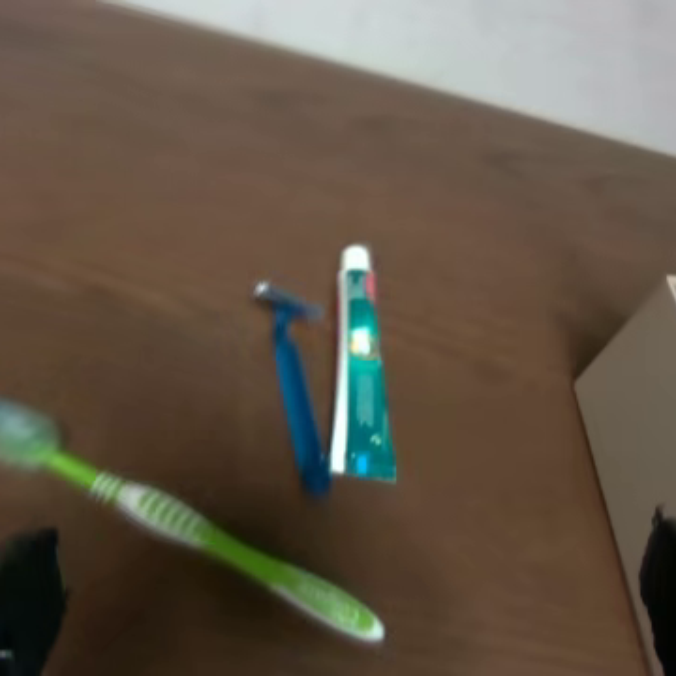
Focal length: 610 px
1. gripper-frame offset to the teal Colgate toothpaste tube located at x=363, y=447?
0.4 in to the right, 4.0 in down and 6.6 in forward
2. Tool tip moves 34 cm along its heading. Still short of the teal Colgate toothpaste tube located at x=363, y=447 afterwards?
No
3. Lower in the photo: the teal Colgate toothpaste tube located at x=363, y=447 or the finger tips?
The finger tips
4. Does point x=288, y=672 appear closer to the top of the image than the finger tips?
No
